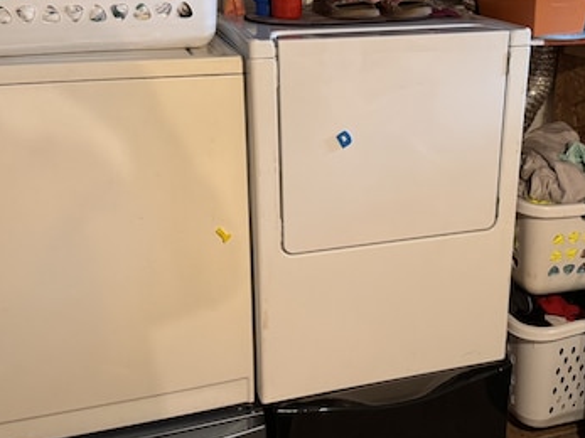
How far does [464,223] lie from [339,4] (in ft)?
1.84

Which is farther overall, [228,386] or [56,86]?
[228,386]

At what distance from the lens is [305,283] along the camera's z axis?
1670 mm

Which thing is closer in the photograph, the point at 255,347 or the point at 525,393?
the point at 255,347

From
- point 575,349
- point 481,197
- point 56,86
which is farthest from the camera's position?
point 575,349

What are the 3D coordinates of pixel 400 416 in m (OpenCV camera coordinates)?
(0.25, 0.46, 1.82)

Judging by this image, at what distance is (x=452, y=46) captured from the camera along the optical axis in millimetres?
1572

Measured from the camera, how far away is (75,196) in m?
1.50

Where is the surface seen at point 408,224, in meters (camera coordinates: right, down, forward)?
(0.25, 0.01, 1.68)

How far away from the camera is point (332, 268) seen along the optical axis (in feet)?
5.49

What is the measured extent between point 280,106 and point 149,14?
0.31 metres

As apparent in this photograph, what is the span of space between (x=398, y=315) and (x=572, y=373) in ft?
2.01

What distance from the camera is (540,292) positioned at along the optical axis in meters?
2.01

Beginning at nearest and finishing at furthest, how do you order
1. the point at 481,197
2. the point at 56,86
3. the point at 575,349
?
the point at 56,86
the point at 481,197
the point at 575,349

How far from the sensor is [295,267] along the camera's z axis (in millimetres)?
1649

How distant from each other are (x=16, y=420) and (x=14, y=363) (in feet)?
0.43

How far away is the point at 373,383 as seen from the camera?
1.82m

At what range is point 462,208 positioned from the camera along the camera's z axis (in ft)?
5.59

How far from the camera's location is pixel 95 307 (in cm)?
160

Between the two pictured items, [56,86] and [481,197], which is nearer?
[56,86]

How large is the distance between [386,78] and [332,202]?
0.28 metres

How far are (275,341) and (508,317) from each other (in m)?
0.66

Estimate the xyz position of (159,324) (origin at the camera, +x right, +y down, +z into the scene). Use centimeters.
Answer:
(-27, 21, 165)
